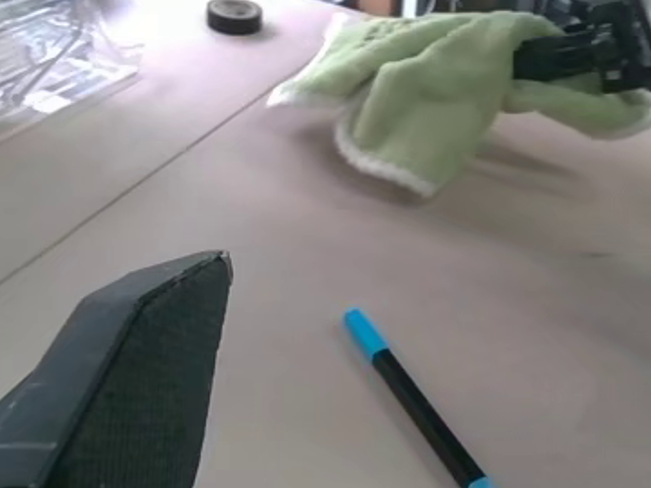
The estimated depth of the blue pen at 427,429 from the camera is 0.301 m.
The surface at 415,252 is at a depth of 0.408 m.
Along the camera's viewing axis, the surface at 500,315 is 0.370 m out.
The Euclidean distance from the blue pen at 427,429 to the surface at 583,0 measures 0.264 m.
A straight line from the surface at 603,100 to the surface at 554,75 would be 0.034 m long.
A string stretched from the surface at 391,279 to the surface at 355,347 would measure 0.056 m.
